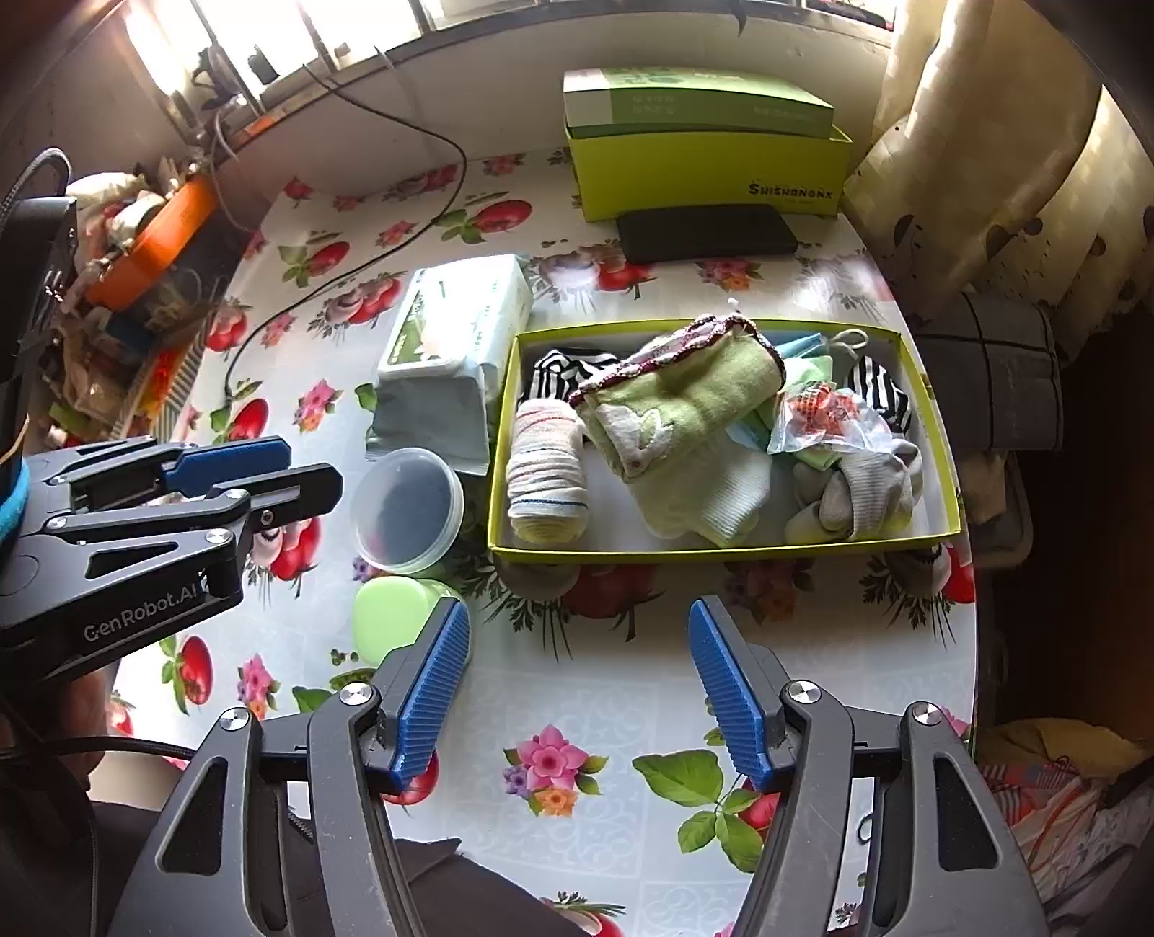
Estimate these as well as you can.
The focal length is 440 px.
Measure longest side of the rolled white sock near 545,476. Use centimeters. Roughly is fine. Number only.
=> 8
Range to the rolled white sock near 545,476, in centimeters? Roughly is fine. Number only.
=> 23
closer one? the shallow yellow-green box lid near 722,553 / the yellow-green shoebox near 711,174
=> shallow yellow-green box lid
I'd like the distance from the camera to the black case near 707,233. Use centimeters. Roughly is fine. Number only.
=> 34
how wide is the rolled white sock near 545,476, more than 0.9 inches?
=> Yes.
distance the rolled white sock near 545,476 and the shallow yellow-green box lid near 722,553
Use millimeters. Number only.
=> 100
